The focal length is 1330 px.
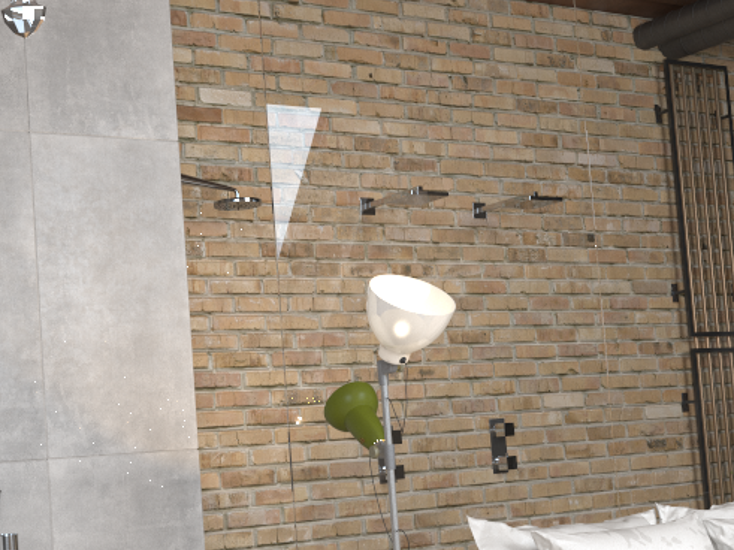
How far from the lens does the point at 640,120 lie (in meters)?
5.33

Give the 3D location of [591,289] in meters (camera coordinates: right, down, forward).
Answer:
(0.83, 0.06, 5.06)

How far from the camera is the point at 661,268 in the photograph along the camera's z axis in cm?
528

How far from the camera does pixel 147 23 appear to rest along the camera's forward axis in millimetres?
4864

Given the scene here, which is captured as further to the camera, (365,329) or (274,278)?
(274,278)

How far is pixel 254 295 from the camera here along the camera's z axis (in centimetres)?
545

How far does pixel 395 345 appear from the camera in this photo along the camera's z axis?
3.88 metres

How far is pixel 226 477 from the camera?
5244 mm

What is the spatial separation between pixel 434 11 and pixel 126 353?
1.64 meters

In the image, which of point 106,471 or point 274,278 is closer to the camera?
point 106,471

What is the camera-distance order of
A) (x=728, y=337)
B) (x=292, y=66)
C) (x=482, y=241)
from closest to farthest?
(x=292, y=66)
(x=482, y=241)
(x=728, y=337)

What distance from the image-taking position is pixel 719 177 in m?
5.55

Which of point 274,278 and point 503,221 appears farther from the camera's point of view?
point 274,278

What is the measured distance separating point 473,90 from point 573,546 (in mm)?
1687

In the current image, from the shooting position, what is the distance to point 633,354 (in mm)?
5132

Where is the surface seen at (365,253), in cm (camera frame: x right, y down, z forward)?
(-1, -7, 449)

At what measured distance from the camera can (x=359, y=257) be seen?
14.7ft

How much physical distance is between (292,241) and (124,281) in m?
0.71

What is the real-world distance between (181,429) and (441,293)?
123 centimetres

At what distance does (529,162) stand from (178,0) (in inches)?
63.3

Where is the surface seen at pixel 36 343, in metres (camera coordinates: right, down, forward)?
(-1.12, 0.23, 4.44)

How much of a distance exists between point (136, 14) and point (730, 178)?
2492mm

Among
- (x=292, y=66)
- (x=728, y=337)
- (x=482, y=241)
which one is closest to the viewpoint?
(x=292, y=66)
